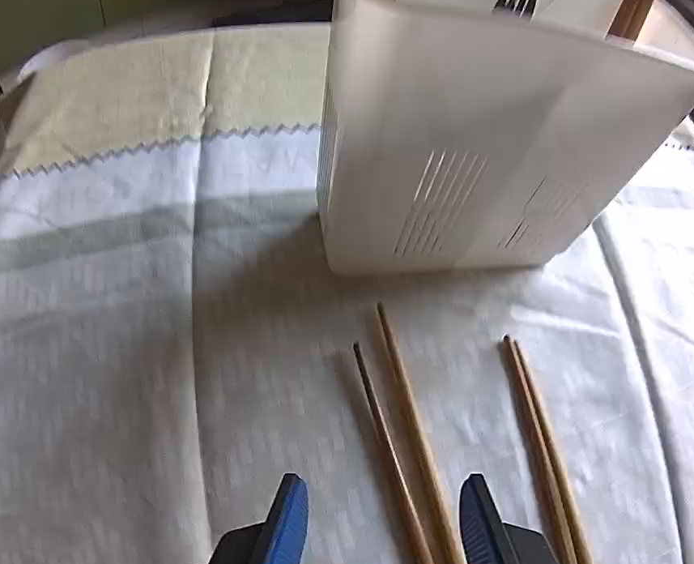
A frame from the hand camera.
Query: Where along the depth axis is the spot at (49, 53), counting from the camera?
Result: 45.3 in
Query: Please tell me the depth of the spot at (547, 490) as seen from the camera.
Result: 8.2 in
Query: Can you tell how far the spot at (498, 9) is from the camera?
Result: 6.5 in
